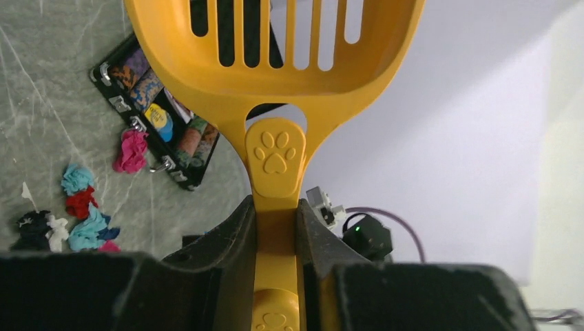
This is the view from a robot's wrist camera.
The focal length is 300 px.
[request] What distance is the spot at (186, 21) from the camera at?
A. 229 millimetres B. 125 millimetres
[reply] B
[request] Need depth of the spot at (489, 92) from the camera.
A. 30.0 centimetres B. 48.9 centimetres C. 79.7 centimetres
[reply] C
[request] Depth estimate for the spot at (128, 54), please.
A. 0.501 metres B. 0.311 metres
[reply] A
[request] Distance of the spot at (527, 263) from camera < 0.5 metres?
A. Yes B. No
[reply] B
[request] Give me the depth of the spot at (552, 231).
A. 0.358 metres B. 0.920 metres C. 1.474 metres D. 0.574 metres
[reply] B
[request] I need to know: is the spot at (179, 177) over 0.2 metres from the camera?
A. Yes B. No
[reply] A
